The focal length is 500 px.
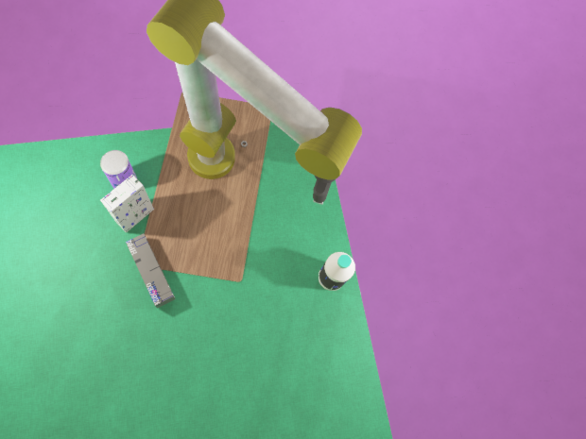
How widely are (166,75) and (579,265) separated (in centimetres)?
195.8

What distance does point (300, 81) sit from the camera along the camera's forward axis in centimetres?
226.9

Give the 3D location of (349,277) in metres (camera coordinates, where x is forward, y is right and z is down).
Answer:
(1.154, 0.129, 0.133)

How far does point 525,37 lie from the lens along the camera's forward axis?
249.2cm

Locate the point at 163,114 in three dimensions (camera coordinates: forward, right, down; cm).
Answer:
(214.1, -56.5, -45.9)

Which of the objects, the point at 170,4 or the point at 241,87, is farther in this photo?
the point at 241,87

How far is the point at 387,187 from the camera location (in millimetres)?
2135

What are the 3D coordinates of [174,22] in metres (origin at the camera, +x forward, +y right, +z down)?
(0.805, -0.196, -0.327)

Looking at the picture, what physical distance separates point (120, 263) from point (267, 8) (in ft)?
5.433

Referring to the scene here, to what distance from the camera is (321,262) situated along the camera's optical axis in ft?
4.216

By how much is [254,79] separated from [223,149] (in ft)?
1.367

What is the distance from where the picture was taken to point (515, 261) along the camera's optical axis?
2.082 metres

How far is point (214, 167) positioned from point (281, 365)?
20.88 inches

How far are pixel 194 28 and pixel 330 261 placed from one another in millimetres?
591

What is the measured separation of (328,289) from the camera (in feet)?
4.116

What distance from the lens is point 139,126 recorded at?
2.110m

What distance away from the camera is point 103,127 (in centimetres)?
209.0

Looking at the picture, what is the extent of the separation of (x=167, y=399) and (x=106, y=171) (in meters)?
0.555

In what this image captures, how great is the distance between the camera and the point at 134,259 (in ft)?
3.927
